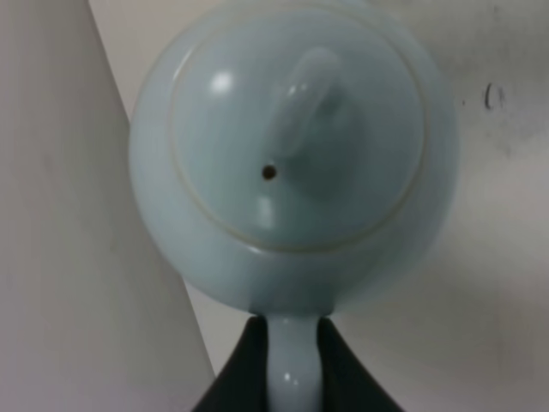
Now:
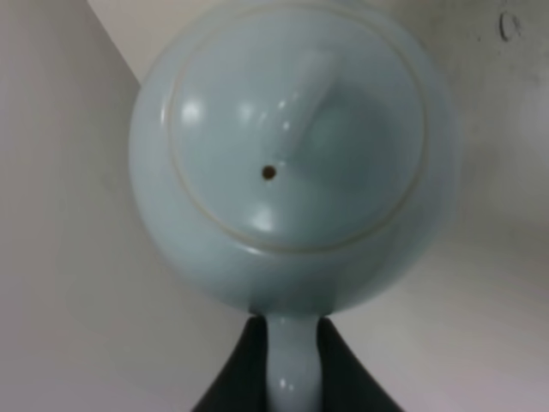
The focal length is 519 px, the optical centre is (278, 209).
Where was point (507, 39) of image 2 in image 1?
[490, 108]
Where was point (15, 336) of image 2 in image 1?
out of view
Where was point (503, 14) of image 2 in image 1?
[491, 84]
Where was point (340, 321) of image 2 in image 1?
hidden
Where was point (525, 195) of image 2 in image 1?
[476, 257]
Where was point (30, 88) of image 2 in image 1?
out of view
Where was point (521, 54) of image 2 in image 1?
[500, 124]
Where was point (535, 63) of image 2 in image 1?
[511, 135]
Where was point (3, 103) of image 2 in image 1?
out of view
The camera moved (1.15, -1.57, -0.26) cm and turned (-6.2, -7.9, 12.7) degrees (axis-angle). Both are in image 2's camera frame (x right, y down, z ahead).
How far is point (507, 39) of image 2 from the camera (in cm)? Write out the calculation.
Same point in image 1: (490, 108)
Lens distortion: small
Corrected for the turn = (490, 108) rotated by (6.2, 7.9, -12.7) degrees = (550, -18)
Disparity in y = -18 − 39 = -57 px
Pixels from centre = -18 − 209 = -227 px
Depth = (focal length × move down − pixels from centre × move ahead) ÷ disparity = (519 × (-1.57) − (-227) × (-0.26)) ÷ (-57) = (-814.83 − 59.02) ÷ (-57) = -873.85 ÷ (-57) = 15.3 cm
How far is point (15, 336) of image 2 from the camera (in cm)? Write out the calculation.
Same point in image 1: out of view, so can't triangulate
Depth ≈ 30.0 cm
